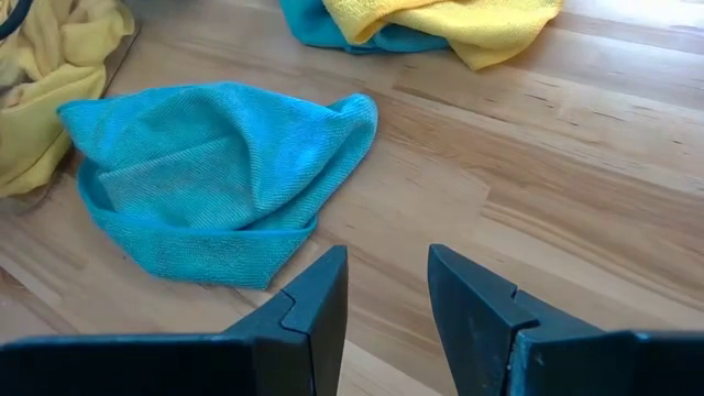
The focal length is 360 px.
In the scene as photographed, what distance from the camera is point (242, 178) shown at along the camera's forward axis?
253mm

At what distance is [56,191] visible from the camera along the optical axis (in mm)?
313

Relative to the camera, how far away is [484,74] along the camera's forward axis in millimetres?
265

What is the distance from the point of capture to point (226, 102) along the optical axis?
26.4 cm

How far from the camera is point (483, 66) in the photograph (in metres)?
0.260

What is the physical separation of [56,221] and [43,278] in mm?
49

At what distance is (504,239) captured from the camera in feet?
0.716

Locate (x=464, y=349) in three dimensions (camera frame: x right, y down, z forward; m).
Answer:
(0.023, 0.034, 0.079)

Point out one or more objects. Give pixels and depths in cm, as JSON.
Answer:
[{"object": "teal towel", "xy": [215, 175], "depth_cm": 26.0}]

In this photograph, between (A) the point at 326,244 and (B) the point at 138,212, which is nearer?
(A) the point at 326,244

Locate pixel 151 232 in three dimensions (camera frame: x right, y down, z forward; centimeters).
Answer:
(-14.9, 2.5, 25.4)

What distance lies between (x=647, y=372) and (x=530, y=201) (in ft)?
0.671

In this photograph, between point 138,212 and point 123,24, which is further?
point 123,24

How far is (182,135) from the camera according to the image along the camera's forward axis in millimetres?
274

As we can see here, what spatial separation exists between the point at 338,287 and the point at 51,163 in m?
0.356

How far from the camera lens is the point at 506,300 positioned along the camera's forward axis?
0.070 metres
